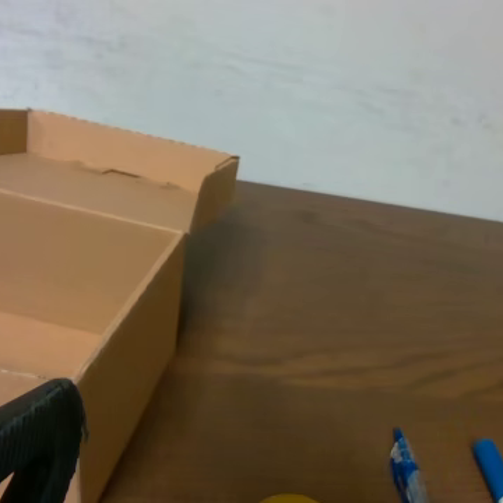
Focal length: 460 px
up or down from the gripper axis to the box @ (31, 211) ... Down.
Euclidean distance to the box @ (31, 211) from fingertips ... 26.4 cm.
